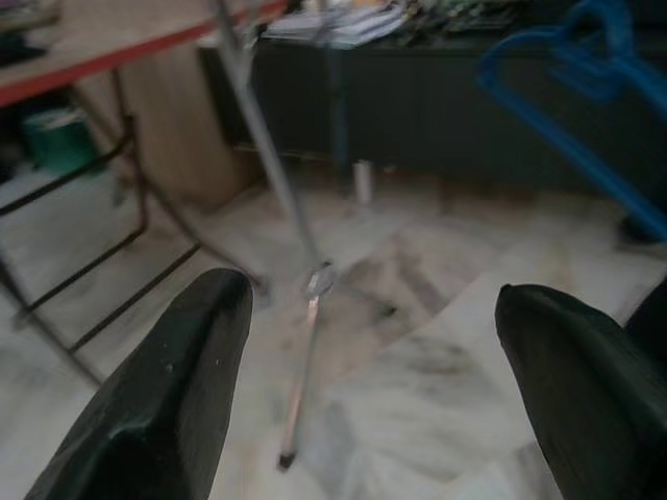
Q: Who's farther from the camera here, the spot at pixel (x=460, y=24) or the spot at pixel (x=297, y=473)?
A: spot at pixel (x=460, y=24)
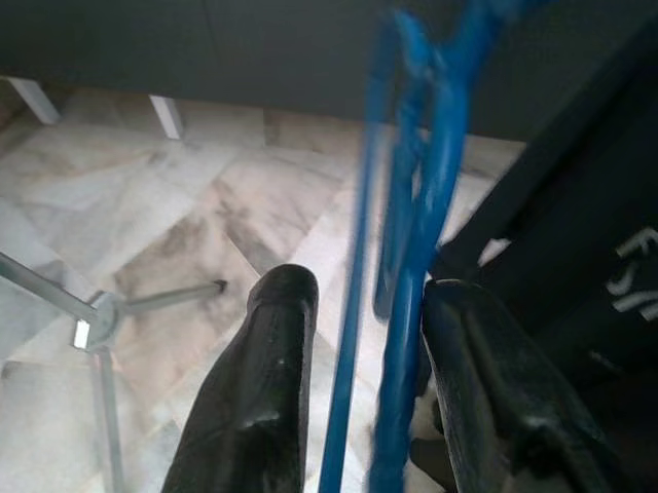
Q: Who's farther from the camera here, the spot at pixel (x=454, y=456) or the spot at pixel (x=299, y=173)?
A: spot at pixel (x=299, y=173)
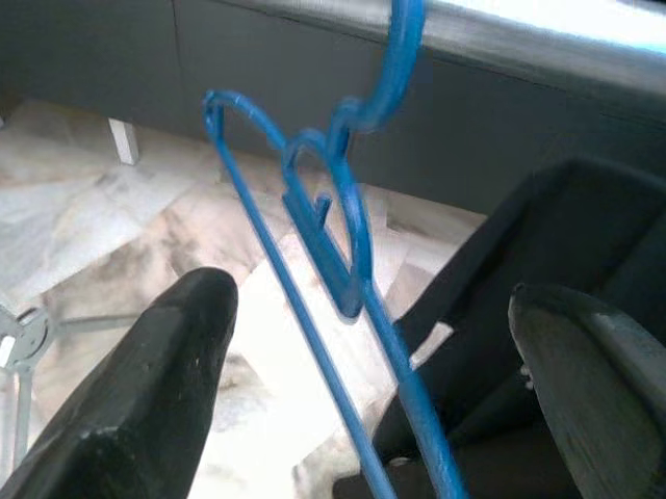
Q: Who's farther from the camera here, the spot at pixel (x=593, y=50) or the spot at pixel (x=133, y=116)?
A: spot at pixel (x=133, y=116)
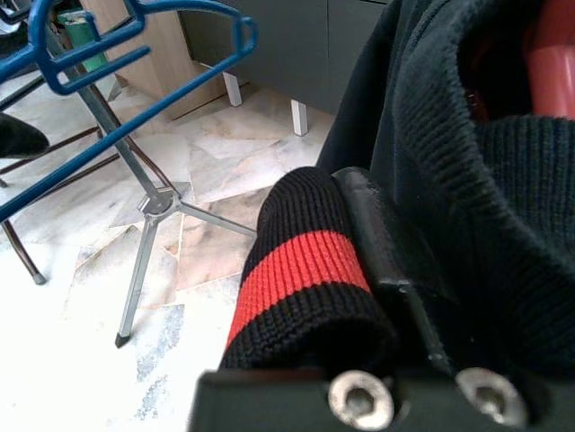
Q: Who's farther from the camera here, the spot at pixel (x=265, y=164) or the spot at pixel (x=28, y=389)?
A: spot at pixel (x=265, y=164)
